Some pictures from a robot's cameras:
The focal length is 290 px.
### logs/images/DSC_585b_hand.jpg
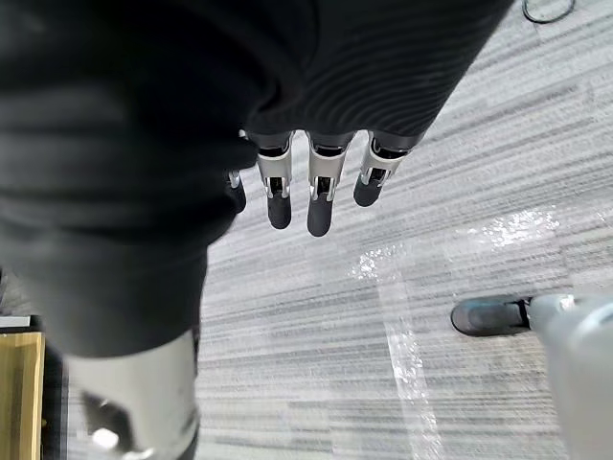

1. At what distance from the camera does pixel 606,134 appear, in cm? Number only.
45
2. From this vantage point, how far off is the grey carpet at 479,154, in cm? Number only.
54
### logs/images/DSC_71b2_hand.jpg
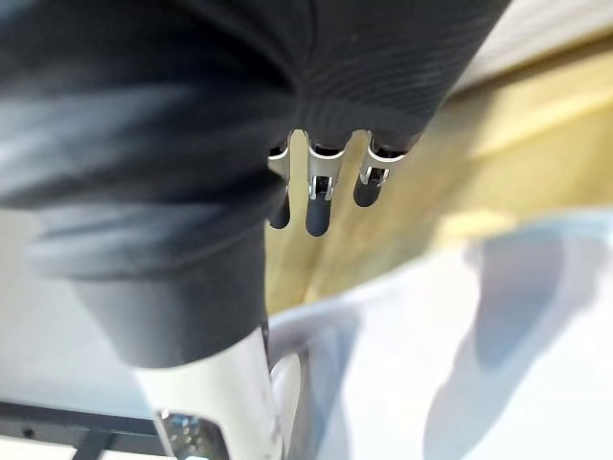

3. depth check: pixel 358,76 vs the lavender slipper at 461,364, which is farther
lavender slipper at 461,364
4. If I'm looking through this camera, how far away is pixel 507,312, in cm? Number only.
14
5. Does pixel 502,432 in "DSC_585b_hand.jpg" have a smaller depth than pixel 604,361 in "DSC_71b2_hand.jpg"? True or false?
False
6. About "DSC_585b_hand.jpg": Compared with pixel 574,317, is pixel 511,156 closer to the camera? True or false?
False
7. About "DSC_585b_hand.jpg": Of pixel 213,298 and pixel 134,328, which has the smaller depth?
pixel 134,328
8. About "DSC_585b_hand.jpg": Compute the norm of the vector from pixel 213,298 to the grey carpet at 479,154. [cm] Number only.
73
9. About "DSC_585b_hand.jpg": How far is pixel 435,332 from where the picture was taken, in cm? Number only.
52
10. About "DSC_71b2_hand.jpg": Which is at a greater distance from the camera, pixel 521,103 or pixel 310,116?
pixel 521,103
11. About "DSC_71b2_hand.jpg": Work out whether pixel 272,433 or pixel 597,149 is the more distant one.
pixel 597,149
